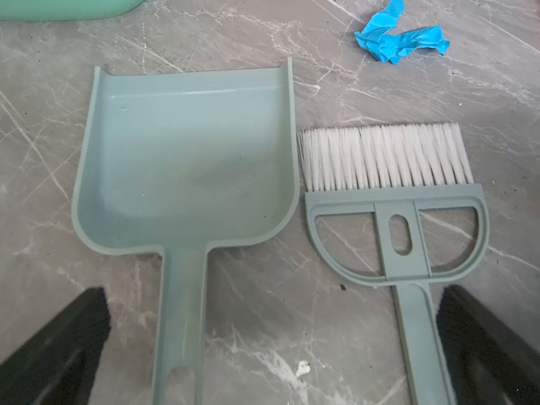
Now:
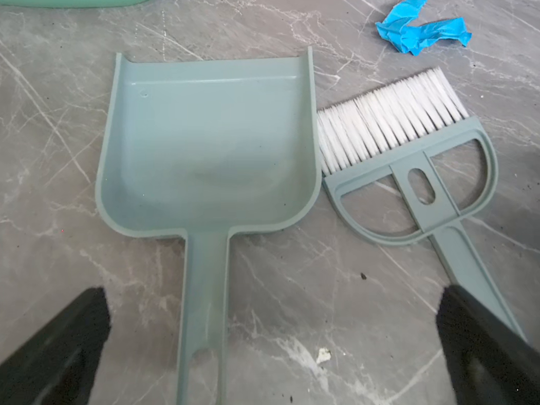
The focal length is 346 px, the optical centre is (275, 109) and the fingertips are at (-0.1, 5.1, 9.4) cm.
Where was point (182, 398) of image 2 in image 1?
out of view
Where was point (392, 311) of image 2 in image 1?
[372, 322]
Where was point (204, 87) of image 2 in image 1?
[184, 99]
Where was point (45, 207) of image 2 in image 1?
[22, 225]
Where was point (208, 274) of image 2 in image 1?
[186, 289]
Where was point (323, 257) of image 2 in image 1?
[303, 269]
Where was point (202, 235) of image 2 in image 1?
[179, 250]
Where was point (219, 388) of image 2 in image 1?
out of view
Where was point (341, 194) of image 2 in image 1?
[317, 215]
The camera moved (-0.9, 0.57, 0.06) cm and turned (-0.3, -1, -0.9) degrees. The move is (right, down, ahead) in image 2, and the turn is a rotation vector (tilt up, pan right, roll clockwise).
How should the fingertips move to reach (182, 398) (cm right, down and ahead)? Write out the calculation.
In image 1: out of view, so can't triangulate
Depth: about 15.5 cm
Right of the camera: about -4.2 cm
Down from the camera: about 12.1 cm
From the fingertips = (right, down, depth) - fingertips = (-4.2, 12.1, 15.5) - (-0.1, 5.1, 9.4) = (-4.1, 7.0, 6.1) cm
Between the fingers? no
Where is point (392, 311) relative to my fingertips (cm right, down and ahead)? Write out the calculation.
In image 1: (372, 322)
Lens distortion: small
Corrected for the turn = (372, 322) rotated by (0.3, 1, 0.9) degrees = (375, 322)
Shift in x = 375 - 392 = -17 px
Pixels from centre = 375 - 275 = 100 px
Depth = (focal length * move right - pixels from centre * move ahead) / shift = (346 * (-0.9) - 100 * 0.06) / (-17) = (-311.4 - 6) / (-17) = -317.4 / (-17) = 18.7 cm
Right of the camera: about 6.3 cm
Down from the camera: about 10.3 cm
From the fingertips = (right, down, depth) - fingertips = (6.3, 10.3, 18.7) - (-0.1, 5.1, 9.4) = (6.4, 5.2, 9.3) cm
Between the fingers? no
